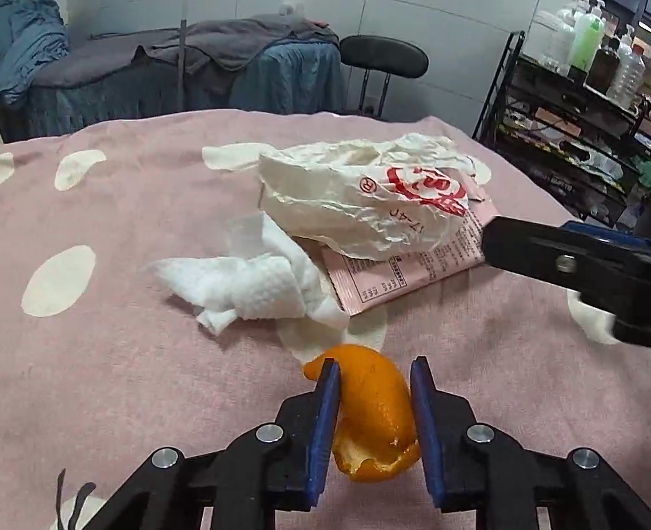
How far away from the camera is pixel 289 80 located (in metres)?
0.842

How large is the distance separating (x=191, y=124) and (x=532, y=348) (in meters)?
0.395

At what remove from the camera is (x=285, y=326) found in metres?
0.192

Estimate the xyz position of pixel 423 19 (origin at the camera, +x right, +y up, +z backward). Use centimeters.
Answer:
(31.4, 89.5, -100.8)

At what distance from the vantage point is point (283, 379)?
173mm

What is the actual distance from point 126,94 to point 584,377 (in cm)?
113.2

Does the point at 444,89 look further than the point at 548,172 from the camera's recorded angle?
Yes

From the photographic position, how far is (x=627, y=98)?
1.742 feet

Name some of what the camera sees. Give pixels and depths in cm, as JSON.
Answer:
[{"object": "orange peel", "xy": [372, 410], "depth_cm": 11.3}, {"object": "pink dotted tablecloth", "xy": [90, 353], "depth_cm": 16.3}, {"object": "crumpled white tissue", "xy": [250, 284], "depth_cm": 17.3}, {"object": "black stool", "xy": [384, 55], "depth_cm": 104.8}, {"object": "pink packet", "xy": [410, 267], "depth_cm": 20.6}]

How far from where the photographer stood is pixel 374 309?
0.210 m

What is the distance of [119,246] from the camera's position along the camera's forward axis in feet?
0.743

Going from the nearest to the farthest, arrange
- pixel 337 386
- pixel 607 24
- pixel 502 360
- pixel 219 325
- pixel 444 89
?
pixel 337 386, pixel 219 325, pixel 502 360, pixel 607 24, pixel 444 89

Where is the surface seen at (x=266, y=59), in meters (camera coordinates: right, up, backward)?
(-0.162, 0.500, -0.751)

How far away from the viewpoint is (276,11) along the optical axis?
3.896 feet

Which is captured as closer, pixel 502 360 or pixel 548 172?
pixel 502 360

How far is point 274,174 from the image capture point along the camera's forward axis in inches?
7.19

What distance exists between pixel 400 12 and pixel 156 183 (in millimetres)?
1200

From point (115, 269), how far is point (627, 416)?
343 mm
